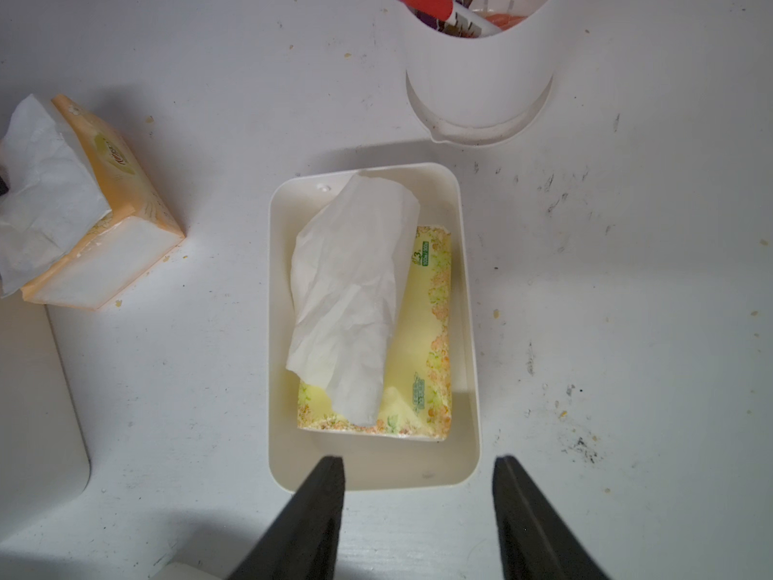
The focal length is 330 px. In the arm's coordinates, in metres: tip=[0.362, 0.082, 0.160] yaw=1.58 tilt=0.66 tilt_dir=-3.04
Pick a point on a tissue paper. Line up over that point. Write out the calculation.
Tissue paper: pixel (350, 260)
Going straight down, the gripper lands at: (427, 413)
Offset right in the image ≈ -0.043 m
Offset up in the image ≈ 0.082 m
Image right, in the arm's axes = (cos(yaw), sin(yaw)) = (cos(1.58), sin(1.58)) = (-0.009, 1.000)
Image up, in the arm's axes = (-sin(yaw), cos(yaw)) = (-1.000, -0.009)
Move = offset right * image right + offset up * image up = -0.043 * (-0.009, 1.000) + 0.082 * (-1.000, -0.009) = (-0.082, -0.044) m
New position = tip + move = (0.362, 0.082) + (-0.082, -0.044) = (0.280, 0.038) m
Distance to move = sqrt((-0.082)^2 + (-0.044)^2) = 0.093 m
Lined up before the move (within 0.02 m)? 0.093 >= 0.02, so no
